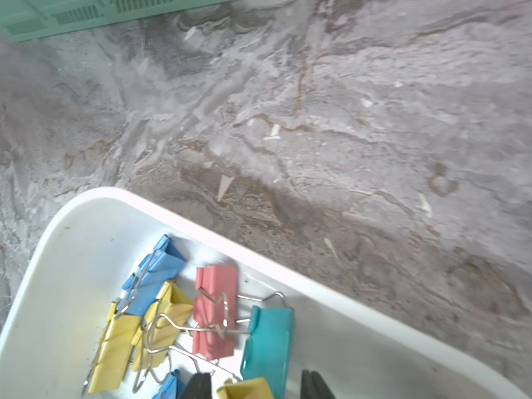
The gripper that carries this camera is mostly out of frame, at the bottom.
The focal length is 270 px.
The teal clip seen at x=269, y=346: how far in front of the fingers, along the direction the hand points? 4.3 cm
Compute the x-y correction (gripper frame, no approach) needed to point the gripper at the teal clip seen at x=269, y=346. 0.5 cm right; 2.9 cm down
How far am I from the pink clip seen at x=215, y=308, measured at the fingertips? 6.7 cm
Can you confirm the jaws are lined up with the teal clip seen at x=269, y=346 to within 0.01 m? no
